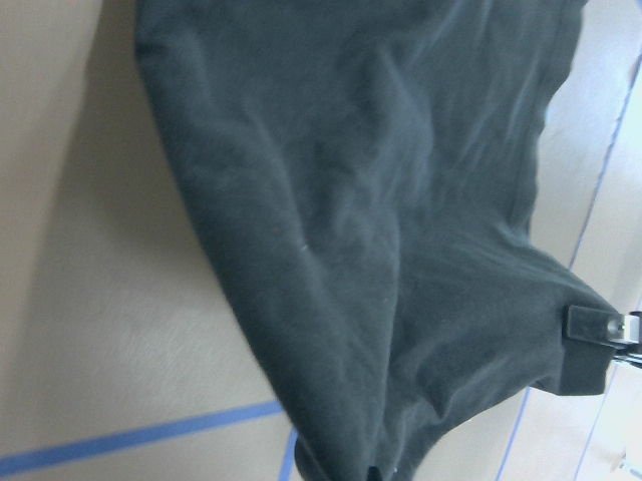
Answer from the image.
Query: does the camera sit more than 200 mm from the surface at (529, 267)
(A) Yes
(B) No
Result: A
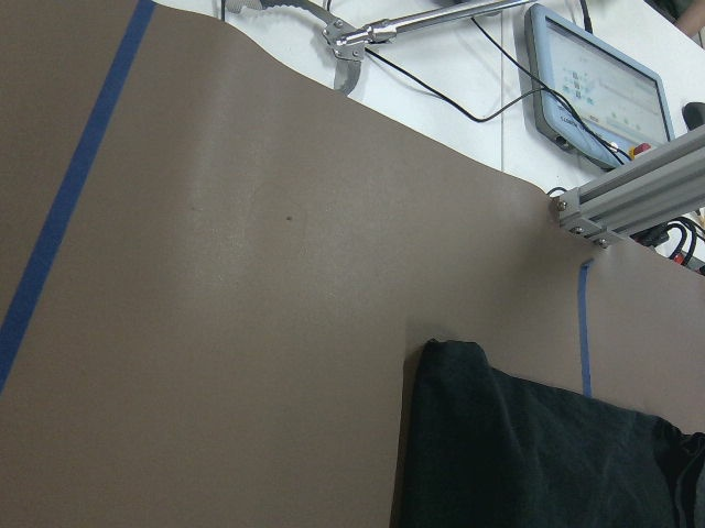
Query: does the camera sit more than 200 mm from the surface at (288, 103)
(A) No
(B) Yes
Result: B
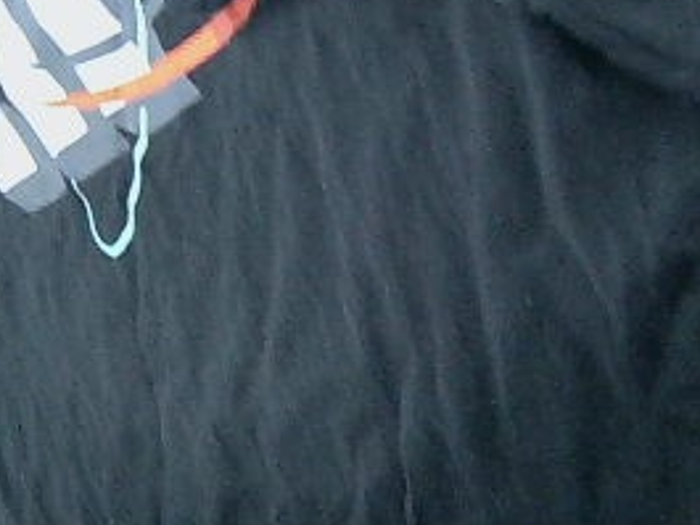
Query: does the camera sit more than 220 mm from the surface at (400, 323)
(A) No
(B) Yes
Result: B
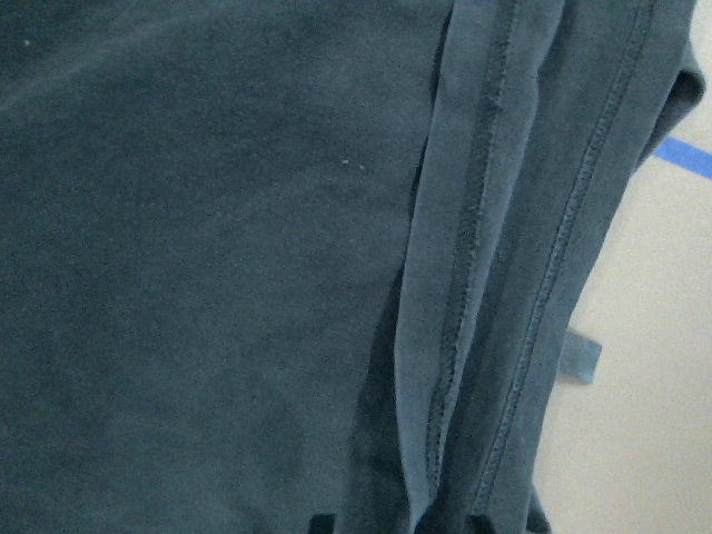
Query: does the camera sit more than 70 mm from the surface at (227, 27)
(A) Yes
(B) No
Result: A
